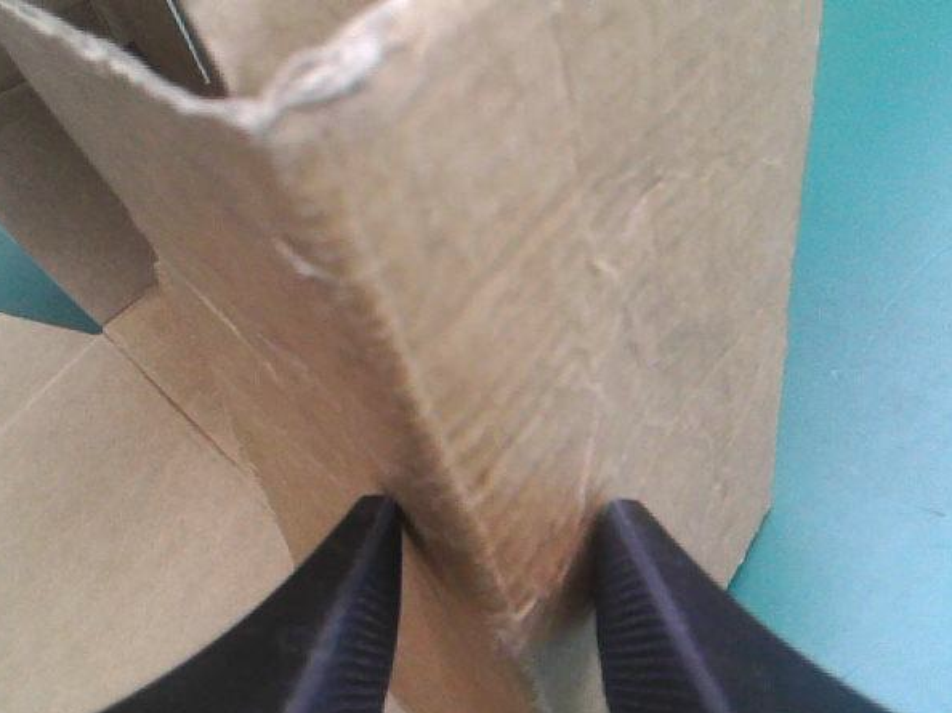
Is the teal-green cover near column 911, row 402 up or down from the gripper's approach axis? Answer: To aim directly at the teal-green cover near column 911, row 402, the end effector must shift, in its own frame, down.
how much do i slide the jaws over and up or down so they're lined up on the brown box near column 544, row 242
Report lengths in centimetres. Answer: Lining up the fingers on the brown box near column 544, row 242 means moving them 0.5 cm to the right and 5.3 cm up.
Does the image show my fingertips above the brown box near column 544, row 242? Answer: No.
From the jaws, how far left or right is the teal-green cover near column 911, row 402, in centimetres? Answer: Measured sideways from the fingers, the position of the teal-green cover near column 911, row 402 is 11.6 cm to the right.
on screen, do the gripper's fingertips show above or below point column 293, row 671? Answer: In the image, the gripper's fingertips are above point column 293, row 671.
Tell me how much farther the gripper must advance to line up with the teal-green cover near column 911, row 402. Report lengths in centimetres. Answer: The fingertips would draw level with the teal-green cover near column 911, row 402 after a forward move of 10.1 cm.
